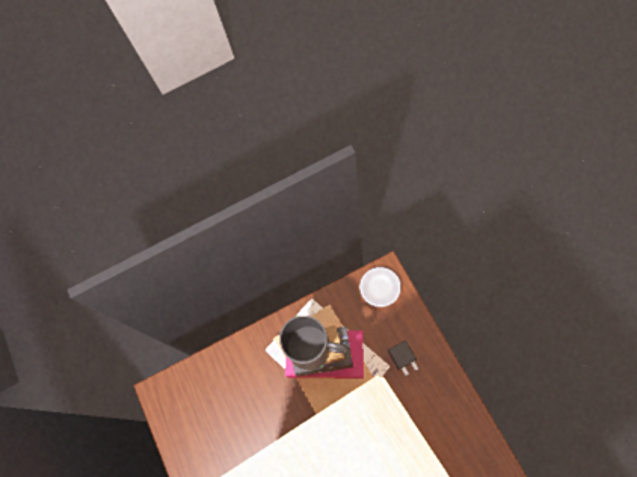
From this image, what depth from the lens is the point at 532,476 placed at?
6.472ft

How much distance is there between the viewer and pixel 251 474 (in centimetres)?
73.5

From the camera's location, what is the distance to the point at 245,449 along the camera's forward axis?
125.7 cm

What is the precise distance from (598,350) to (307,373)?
1287mm

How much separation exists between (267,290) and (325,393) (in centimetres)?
63.0

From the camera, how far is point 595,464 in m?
1.970

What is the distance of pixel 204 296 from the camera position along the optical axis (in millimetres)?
1607

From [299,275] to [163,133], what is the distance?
39.02 inches

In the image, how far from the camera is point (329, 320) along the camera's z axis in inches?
50.42

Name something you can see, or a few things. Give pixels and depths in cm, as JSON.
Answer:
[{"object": "mug", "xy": [307, 343], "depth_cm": 113.5}, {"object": "bowl", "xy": [379, 287], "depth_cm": 133.3}, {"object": "charger", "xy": [402, 356], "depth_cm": 126.9}]

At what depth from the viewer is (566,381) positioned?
2.051 m

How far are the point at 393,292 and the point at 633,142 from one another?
1.434m

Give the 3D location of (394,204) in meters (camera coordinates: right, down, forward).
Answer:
(0.275, -0.123, 2.288)

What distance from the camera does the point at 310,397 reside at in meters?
1.236

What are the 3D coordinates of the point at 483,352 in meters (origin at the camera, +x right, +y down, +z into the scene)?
(0.545, 0.378, 2.100)
